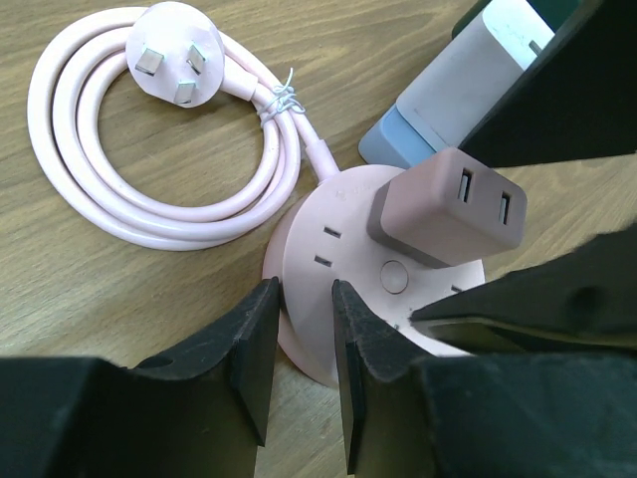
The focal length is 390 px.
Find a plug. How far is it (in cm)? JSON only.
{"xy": [448, 211], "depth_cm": 12.8}
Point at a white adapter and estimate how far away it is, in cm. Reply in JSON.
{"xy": [436, 112], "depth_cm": 17.6}
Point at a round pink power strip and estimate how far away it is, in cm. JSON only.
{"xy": [321, 244], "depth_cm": 15.8}
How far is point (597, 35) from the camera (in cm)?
10.8
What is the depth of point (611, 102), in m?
0.121
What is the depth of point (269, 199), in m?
0.174
